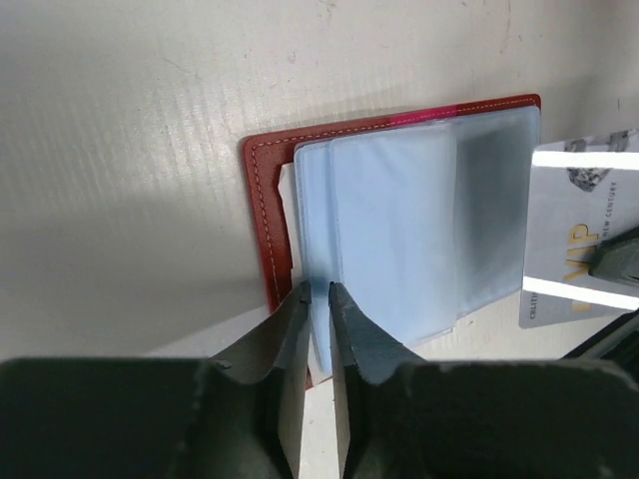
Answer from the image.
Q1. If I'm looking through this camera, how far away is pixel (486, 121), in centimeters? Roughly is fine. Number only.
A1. 18

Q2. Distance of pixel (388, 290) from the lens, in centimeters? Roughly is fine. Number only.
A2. 17

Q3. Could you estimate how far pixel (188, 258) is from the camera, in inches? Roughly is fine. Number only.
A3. 5

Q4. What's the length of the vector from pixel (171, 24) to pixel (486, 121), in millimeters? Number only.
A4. 135

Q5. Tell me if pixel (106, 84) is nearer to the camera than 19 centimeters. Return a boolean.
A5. True

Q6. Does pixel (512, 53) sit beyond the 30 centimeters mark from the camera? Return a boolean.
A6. False

